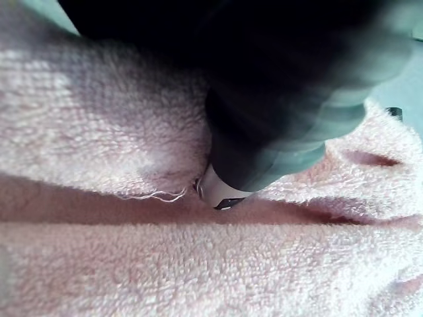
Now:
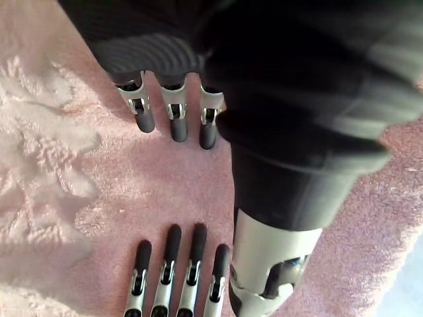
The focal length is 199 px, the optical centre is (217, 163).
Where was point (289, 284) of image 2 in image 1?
on the gripper
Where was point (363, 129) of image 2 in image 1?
moved
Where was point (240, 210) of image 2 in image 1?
on the gripper
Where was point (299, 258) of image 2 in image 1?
on the gripper
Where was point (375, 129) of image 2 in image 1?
moved
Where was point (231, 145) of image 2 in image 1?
on the gripper
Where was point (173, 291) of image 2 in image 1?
out of view
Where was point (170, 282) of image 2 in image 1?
out of view
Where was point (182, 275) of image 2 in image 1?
out of view
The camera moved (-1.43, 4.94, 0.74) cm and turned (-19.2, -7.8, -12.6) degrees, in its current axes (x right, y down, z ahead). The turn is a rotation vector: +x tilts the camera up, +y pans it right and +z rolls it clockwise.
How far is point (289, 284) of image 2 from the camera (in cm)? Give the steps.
Same point in image 1: it moves with the camera, so can't triangulate
Depth by eye ≈ 8.0 cm
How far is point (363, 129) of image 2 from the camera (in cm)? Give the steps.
Same point in image 1: it moved, so can't triangulate
Depth by eye ≈ 5.2 cm
